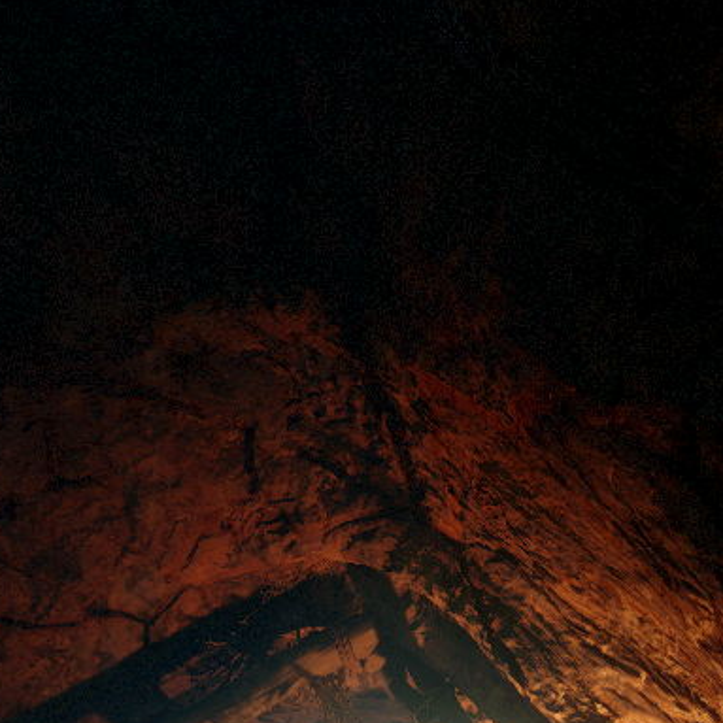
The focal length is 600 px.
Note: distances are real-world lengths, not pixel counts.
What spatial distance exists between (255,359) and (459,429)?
6.32ft

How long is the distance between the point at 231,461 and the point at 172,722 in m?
2.24

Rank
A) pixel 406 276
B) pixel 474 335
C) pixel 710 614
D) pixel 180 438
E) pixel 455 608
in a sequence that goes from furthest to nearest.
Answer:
pixel 180 438
pixel 455 608
pixel 406 276
pixel 474 335
pixel 710 614

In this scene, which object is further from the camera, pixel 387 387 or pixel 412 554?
pixel 412 554

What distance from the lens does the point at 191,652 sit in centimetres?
558

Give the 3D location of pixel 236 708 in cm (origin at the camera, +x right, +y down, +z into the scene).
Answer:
(-99, 284, 491)

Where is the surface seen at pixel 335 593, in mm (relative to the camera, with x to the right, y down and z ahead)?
(-218, 2134, 5461)

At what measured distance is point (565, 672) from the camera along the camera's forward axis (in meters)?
3.33

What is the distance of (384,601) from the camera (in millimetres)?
5201

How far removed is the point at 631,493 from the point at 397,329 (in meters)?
1.66

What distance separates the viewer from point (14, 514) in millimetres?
4148

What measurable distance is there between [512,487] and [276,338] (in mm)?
2089

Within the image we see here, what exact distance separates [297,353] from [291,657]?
268 centimetres

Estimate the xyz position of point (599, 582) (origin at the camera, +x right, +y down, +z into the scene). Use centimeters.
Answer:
(104, 96, 244)

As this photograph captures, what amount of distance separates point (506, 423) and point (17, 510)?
10.9ft

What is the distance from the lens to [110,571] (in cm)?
471

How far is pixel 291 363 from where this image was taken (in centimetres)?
444

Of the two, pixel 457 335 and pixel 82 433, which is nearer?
pixel 457 335

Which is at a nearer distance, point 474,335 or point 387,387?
point 474,335

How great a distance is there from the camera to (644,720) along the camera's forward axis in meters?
2.89

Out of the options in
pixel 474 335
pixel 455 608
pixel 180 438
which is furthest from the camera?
pixel 180 438

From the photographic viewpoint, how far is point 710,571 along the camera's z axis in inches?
48.5

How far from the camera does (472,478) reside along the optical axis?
312 centimetres
